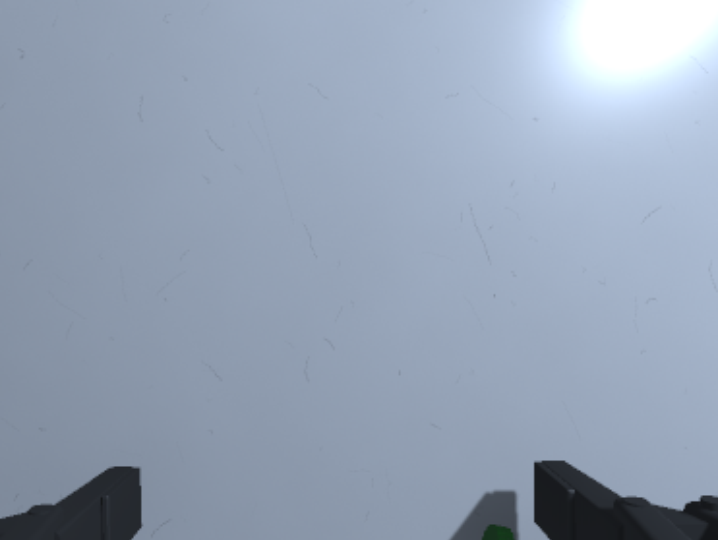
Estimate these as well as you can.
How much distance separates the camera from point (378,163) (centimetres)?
16.2
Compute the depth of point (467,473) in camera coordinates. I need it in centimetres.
15.7
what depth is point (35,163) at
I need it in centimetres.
15.5
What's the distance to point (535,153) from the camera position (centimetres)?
16.6
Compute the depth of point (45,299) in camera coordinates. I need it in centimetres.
15.2
